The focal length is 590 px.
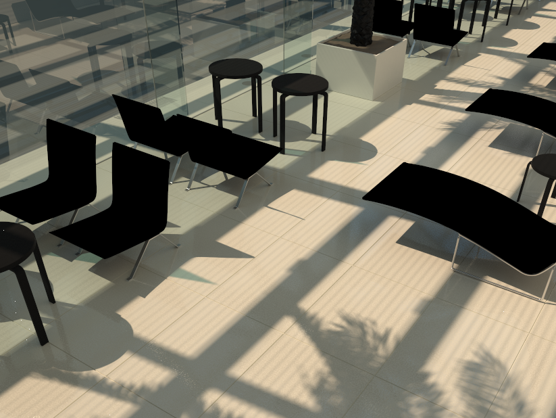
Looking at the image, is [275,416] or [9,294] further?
[9,294]

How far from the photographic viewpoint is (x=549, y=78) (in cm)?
986

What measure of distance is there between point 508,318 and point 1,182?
5094mm

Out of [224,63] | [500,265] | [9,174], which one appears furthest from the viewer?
[224,63]

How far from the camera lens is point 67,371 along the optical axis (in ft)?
14.1

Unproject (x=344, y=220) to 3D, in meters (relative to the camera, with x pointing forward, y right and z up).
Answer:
(6.12, 0.69, -0.13)

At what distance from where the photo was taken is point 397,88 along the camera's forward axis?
31.0ft

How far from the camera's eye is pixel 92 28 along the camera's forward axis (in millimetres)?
6695

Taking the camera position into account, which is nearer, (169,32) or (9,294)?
(9,294)

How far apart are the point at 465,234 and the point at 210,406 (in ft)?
8.76

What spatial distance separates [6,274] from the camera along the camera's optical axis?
5336mm

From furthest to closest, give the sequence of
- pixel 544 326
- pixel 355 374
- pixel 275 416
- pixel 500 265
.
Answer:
pixel 500 265 > pixel 544 326 > pixel 355 374 > pixel 275 416

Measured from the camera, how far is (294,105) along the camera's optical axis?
883 centimetres

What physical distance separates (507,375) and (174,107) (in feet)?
16.9

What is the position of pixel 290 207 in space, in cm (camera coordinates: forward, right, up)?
(634, 13, 0)

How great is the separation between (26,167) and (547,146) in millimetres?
6246

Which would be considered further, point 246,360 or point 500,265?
point 500,265

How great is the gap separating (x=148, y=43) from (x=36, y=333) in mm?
4013

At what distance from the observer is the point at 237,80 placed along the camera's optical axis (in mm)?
9013

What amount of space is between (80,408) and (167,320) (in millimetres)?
1049

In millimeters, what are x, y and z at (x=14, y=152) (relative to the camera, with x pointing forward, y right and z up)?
(6259, -2692, 558)

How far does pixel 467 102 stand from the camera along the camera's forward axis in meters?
8.96

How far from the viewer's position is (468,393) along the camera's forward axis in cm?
409
